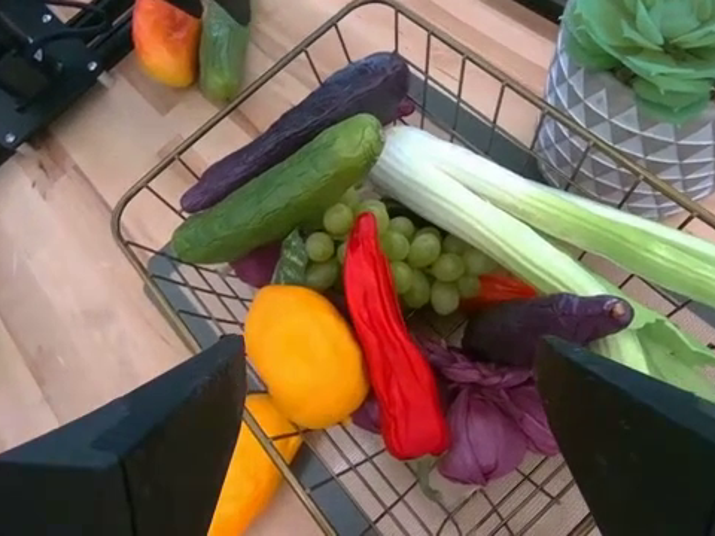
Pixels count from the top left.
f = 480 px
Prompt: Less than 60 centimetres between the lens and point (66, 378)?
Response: Yes.

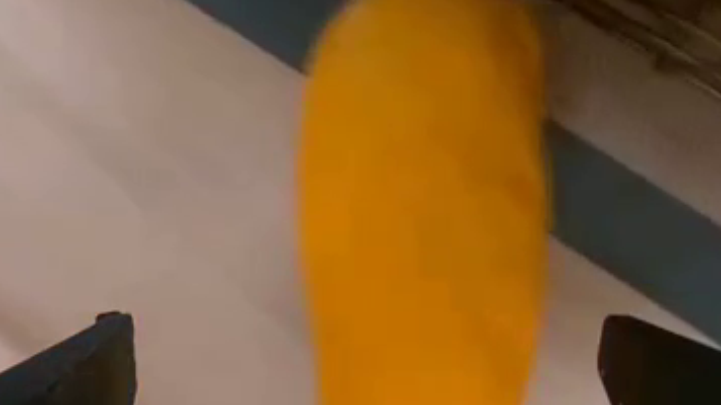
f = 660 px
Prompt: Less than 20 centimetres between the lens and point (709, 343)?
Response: Yes.

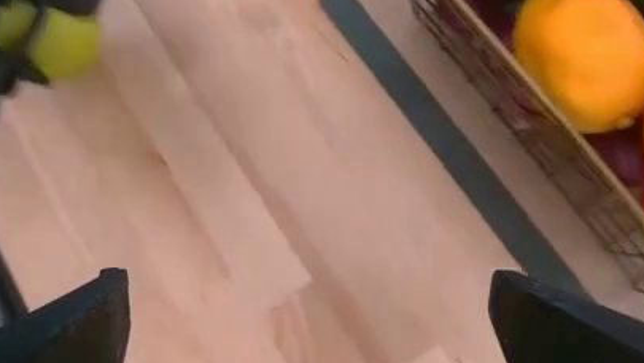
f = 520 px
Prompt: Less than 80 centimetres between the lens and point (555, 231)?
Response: Yes.

